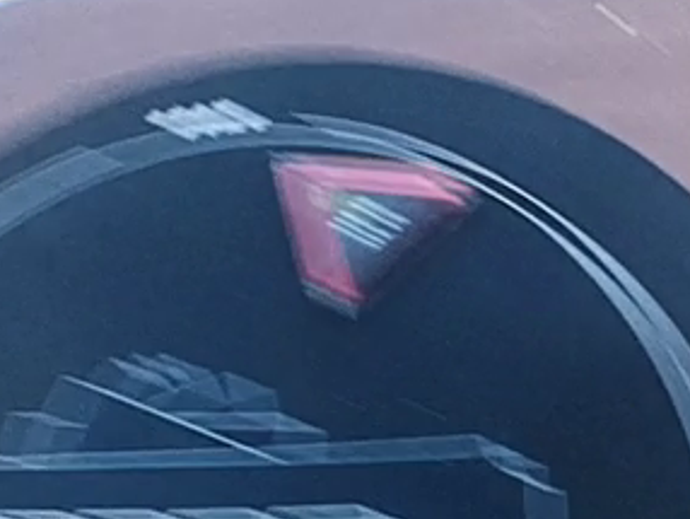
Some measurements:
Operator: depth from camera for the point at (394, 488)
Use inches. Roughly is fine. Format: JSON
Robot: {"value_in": 10}
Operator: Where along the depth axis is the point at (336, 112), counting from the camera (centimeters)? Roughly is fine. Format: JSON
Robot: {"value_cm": 36}
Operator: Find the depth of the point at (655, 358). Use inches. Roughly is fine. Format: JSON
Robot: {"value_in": 10}
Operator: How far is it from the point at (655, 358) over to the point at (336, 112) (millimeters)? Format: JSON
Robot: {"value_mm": 177}
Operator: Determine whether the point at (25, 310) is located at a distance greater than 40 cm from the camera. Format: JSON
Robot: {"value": false}
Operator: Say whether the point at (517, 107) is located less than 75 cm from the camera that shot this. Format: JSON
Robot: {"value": true}
